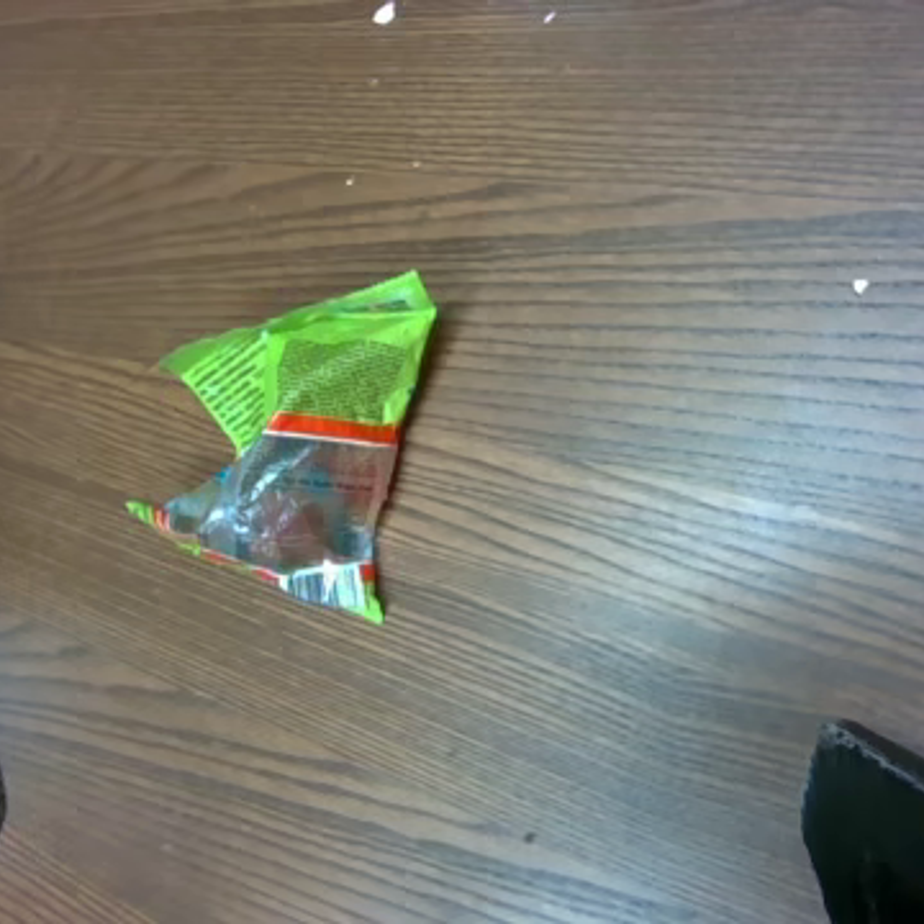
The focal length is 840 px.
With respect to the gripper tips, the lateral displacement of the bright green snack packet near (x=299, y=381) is 4.6 cm left.
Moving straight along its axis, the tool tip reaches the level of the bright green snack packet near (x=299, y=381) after 28.1 cm.
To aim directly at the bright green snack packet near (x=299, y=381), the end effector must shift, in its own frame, down.
